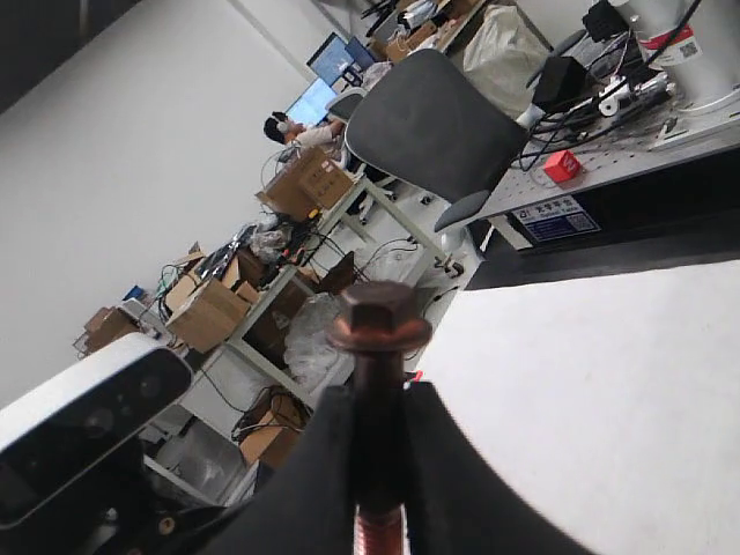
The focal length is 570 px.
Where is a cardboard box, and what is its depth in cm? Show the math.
Position in the image: (212, 312)
Edges: (187, 344), (228, 289)
Span in pixels = √((228 − 187)² + (344 − 289)²) = 69 px
True span ≈ 27.8 cm
Depth = focal length × true span / span in pixels = 570 × 27.8 / 69 = 229.7 cm
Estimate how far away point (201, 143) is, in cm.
383.2
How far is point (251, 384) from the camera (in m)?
2.878
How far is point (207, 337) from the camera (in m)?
2.314
